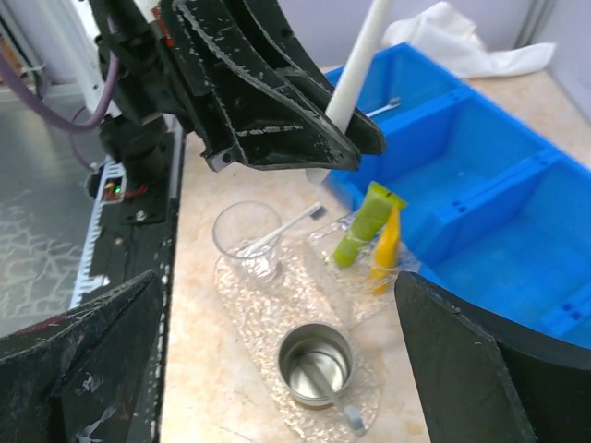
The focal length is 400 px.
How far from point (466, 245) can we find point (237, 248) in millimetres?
317

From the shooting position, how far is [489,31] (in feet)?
2.805

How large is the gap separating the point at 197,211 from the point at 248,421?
312 millimetres

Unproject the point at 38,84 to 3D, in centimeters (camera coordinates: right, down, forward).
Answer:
(-52.0, -27.7, 79.6)

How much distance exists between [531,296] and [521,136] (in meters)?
0.212

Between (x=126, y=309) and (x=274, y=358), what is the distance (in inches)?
15.48

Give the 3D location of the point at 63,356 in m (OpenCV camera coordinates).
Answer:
(-0.047, 0.028, 0.080)

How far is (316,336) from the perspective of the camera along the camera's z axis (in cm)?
43.3

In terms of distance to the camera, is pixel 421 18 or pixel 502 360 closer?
pixel 502 360

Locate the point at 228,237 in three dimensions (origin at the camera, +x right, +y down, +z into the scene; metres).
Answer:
(-0.098, 0.024, 0.584)

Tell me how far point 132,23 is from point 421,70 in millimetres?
500

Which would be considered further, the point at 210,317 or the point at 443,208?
the point at 210,317

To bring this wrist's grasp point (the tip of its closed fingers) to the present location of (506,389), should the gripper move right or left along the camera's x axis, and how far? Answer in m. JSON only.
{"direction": "right", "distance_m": 0.046}

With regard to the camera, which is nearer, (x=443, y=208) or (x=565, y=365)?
(x=565, y=365)

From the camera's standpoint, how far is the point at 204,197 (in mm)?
634

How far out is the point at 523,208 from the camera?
1.861 feet

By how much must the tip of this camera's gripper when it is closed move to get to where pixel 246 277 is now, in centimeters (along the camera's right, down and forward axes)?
(-6.2, 5.4, 39.4)

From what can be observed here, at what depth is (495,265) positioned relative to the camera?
53.7cm

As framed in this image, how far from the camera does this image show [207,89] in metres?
0.218

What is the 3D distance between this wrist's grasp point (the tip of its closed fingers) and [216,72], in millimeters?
128

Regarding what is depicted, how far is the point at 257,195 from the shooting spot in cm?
63.1

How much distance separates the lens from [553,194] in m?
0.525

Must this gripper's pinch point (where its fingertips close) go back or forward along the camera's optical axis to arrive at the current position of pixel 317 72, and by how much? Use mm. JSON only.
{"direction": "forward", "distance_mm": 60}

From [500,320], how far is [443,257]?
460mm

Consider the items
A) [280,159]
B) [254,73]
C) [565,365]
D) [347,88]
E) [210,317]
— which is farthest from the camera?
[210,317]

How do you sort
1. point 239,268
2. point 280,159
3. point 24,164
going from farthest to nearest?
point 24,164 > point 239,268 > point 280,159

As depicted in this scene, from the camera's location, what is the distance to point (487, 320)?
9.6 centimetres
